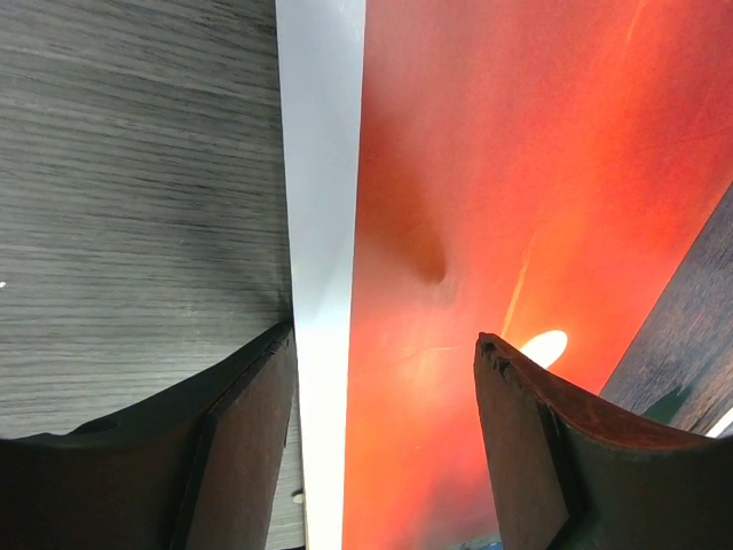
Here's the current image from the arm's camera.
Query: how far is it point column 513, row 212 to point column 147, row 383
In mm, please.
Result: 118 mm
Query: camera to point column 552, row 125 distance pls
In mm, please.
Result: 125 mm
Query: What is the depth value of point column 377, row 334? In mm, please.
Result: 157 mm
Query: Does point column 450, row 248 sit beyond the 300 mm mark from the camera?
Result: No
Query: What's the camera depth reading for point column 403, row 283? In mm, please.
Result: 146 mm
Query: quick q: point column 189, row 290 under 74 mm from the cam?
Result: No
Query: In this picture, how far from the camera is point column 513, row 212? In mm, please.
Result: 141 mm
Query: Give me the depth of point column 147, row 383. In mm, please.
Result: 149 mm
